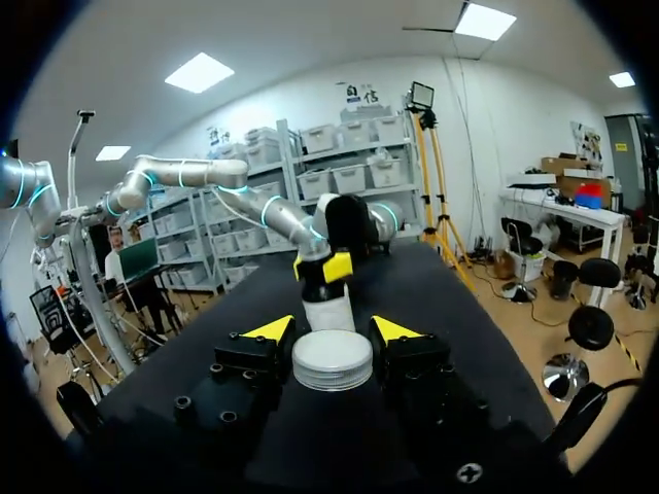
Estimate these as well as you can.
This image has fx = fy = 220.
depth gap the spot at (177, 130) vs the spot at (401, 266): 1.8 metres
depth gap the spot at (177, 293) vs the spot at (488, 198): 0.5 metres
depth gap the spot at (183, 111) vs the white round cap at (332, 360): 2.2 metres
